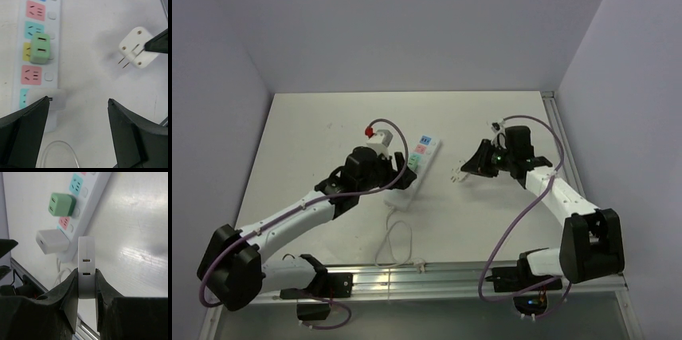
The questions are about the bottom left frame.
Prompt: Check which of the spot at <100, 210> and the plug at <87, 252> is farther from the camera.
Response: The spot at <100, 210>

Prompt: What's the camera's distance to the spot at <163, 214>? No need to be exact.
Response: Around 0.19 meters

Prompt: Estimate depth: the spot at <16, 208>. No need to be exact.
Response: Around 0.61 meters

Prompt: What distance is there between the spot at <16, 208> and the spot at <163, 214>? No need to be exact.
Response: Around 0.61 meters

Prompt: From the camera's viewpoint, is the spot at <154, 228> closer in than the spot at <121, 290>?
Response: Yep

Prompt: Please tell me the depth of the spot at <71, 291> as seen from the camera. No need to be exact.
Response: Around 0.09 meters

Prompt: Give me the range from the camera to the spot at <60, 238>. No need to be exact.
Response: Around 0.32 meters

